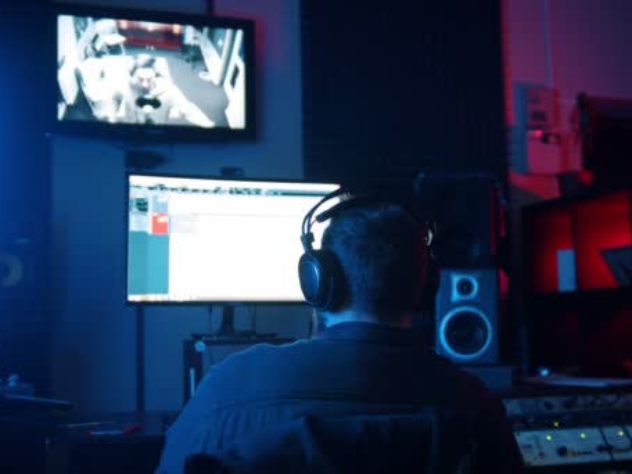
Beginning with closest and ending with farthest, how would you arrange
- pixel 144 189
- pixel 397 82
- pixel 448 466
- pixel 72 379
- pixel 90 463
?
pixel 448 466, pixel 90 463, pixel 144 189, pixel 72 379, pixel 397 82

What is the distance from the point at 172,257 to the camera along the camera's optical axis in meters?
2.14

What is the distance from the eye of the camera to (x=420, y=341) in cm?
114

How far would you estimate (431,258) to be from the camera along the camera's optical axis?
1474 millimetres

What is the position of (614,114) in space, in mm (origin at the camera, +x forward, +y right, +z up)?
(3634, 1401, 575)

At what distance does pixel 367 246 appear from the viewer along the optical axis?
117 cm

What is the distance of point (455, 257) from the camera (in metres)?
2.21

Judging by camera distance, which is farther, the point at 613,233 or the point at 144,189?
the point at 613,233

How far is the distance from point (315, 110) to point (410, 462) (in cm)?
214

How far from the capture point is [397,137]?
2971mm

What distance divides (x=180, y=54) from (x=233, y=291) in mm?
927

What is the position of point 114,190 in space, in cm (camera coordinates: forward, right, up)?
(264, -67, 15)

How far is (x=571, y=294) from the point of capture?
2.93m

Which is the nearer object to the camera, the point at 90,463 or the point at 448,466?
the point at 448,466

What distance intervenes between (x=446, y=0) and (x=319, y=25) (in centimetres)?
57

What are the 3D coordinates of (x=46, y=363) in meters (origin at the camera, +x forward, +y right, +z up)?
(2.26, -0.76, -0.36)

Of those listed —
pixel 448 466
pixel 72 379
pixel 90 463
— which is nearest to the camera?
pixel 448 466

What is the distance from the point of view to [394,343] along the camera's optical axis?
1108 mm

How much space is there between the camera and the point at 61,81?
253 cm

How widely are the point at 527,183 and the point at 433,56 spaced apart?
665 millimetres

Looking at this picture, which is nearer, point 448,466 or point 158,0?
point 448,466

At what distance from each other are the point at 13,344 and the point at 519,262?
1953 mm

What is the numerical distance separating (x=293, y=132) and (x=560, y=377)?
125 cm
